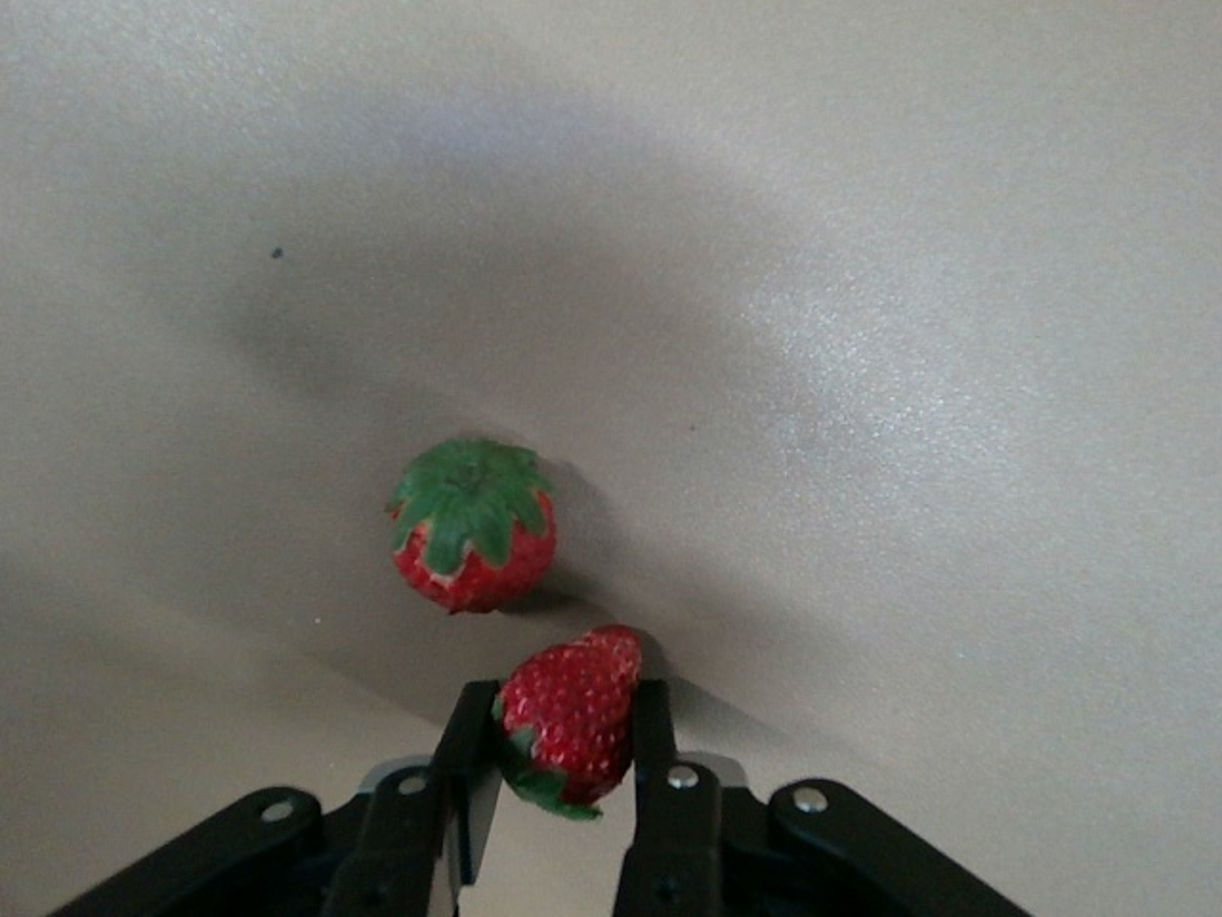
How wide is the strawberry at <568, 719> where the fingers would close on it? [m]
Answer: 0.03 m
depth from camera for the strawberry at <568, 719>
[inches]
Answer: 5 in
